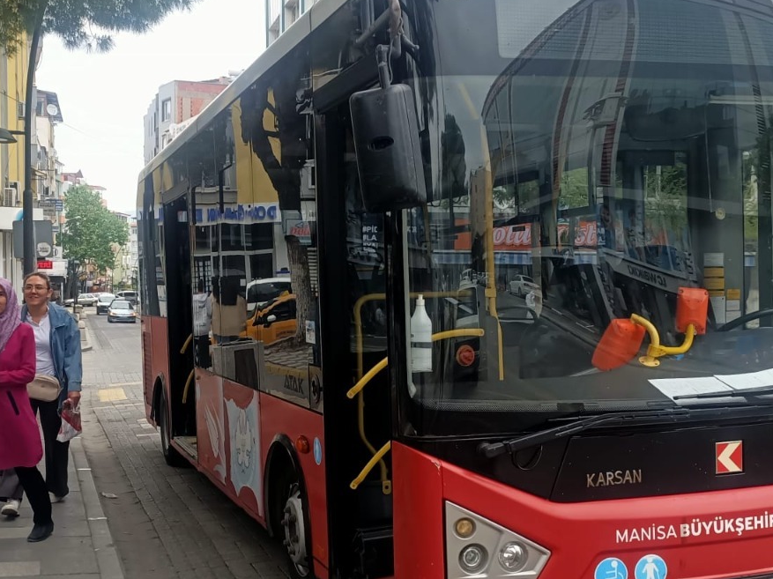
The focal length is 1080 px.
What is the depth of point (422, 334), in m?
4.035
